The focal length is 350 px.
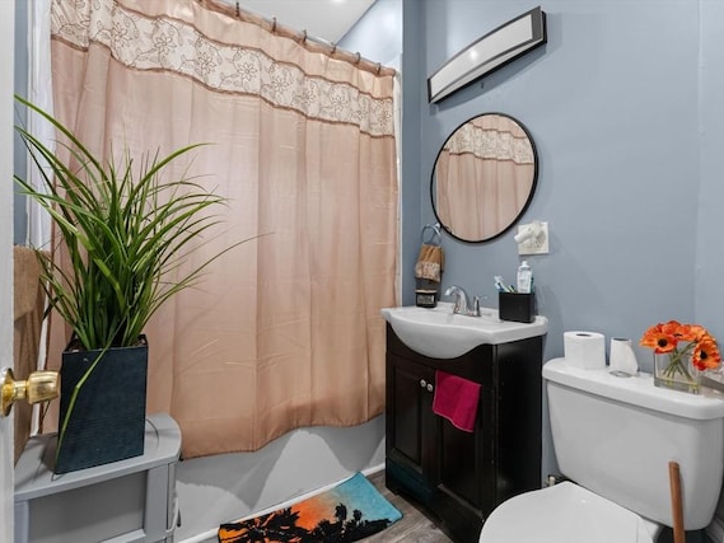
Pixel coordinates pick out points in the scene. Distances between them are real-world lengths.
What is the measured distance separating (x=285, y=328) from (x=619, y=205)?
4.38 ft

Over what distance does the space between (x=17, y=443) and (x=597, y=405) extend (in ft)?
4.91

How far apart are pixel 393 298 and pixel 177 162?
3.76 ft

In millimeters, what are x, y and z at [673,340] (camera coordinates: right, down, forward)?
(829, 183, 896)

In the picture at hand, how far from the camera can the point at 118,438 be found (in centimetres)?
82

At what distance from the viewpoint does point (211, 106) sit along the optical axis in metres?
1.36

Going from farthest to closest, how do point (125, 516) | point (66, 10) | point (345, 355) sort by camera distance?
point (345, 355), point (66, 10), point (125, 516)

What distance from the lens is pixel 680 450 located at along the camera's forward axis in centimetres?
84

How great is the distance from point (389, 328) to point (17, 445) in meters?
1.23

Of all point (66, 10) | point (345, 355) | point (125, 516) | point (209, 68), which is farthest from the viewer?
point (345, 355)

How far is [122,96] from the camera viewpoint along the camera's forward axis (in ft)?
3.96

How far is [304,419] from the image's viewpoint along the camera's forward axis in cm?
159

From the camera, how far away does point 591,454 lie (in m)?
1.01

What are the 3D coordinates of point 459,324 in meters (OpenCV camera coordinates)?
(0.37, 0.20, 1.30)

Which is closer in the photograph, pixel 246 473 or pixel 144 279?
pixel 144 279

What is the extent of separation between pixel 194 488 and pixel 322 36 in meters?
2.61

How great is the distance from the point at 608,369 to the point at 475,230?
0.77m

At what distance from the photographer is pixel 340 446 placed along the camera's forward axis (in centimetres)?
173

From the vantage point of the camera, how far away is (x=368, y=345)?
1.74 meters

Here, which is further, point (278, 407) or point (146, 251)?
point (278, 407)

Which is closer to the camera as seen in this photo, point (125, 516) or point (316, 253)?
point (125, 516)

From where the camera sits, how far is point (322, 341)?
1.63 metres

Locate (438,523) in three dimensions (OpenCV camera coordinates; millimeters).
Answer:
(321, 1052, 1435)
